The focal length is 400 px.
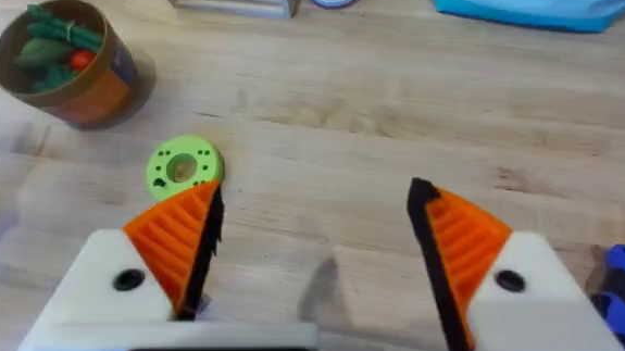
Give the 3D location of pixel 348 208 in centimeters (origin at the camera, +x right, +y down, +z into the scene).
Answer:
(4.0, 3.7, 45.0)

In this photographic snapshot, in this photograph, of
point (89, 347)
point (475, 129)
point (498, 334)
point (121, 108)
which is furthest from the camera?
point (121, 108)

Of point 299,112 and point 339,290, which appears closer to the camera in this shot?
point 339,290

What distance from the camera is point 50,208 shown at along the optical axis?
0.486 metres

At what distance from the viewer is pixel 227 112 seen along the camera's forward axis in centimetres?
50.9

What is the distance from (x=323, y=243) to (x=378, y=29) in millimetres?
296

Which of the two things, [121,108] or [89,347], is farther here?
[121,108]

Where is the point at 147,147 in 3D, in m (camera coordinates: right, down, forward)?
(-0.209, -0.036, 0.503)

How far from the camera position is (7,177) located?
50.8 centimetres

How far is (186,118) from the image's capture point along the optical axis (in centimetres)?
51.2

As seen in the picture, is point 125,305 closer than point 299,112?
Yes

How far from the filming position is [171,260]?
0.134m

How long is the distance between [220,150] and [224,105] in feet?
0.207

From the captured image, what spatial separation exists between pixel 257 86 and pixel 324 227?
0.209 m

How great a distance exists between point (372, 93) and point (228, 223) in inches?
9.28

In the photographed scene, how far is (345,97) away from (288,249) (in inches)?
7.94

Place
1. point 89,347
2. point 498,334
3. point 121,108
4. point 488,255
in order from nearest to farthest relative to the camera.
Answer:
point 89,347 < point 498,334 < point 488,255 < point 121,108

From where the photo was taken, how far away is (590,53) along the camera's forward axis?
0.486m

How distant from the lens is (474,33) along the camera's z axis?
1.684ft

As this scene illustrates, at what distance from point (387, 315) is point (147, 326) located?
0.342 meters

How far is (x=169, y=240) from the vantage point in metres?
0.142

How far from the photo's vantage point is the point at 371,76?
1.662ft

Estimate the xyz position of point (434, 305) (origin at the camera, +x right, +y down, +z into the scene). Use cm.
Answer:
(12.7, 13.7, 41.7)
